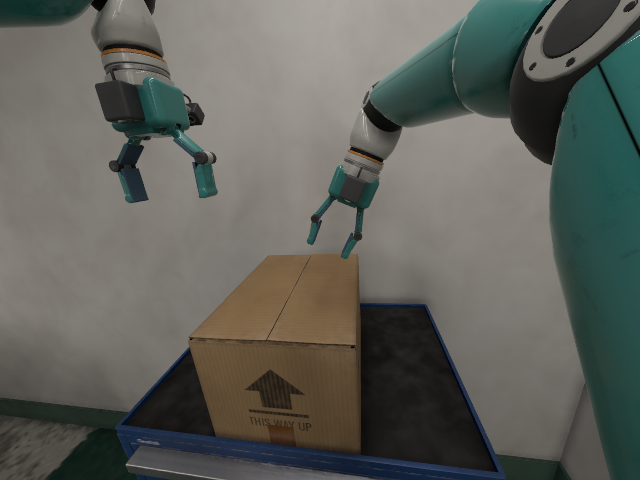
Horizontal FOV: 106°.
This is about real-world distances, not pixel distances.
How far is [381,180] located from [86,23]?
3.333ft

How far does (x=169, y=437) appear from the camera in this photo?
0.471 metres

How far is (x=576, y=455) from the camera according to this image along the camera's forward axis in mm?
879

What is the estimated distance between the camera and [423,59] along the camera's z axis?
0.691 ft

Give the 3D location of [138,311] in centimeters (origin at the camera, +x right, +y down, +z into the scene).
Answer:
(-80.5, 31.7, 106.7)

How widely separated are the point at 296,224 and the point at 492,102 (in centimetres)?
69.4

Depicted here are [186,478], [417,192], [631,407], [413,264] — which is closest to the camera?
[631,407]

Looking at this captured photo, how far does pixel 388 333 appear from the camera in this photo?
70.8cm

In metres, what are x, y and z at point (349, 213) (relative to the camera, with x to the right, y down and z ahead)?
(0.096, -0.086, 0.783)

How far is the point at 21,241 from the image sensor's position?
104.8cm

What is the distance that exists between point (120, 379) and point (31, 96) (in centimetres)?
127.8

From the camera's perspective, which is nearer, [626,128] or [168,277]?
[626,128]

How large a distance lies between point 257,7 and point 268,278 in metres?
0.726

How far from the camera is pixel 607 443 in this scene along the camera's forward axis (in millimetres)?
73

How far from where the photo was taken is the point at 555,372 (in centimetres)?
84.2

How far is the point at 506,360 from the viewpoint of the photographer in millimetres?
857

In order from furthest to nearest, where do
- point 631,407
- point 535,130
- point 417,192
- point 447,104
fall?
1. point 417,192
2. point 447,104
3. point 535,130
4. point 631,407

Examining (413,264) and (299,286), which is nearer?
(299,286)

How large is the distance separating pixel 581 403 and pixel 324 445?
1037 mm

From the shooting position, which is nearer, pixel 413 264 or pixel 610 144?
pixel 610 144

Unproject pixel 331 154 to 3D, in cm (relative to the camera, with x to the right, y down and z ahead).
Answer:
(3.5, -26.2, 73.6)

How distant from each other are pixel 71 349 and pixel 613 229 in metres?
1.860

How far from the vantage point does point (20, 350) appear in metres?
1.292
